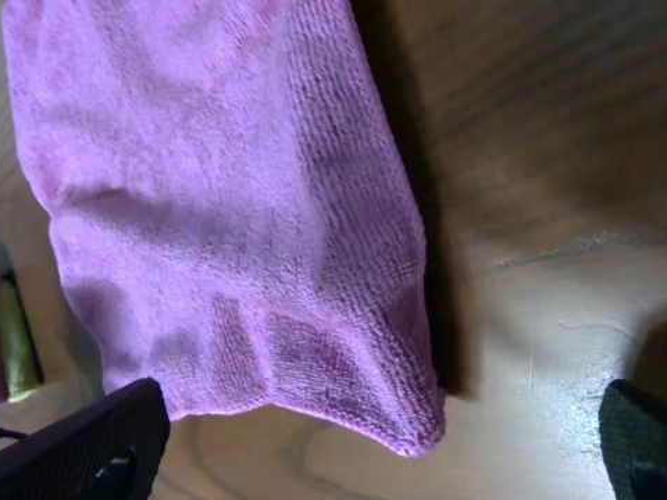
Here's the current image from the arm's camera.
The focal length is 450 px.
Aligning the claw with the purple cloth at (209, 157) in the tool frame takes 7 centimetres left and 3 centimetres up.
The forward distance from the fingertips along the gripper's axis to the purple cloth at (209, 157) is 11 centimetres.
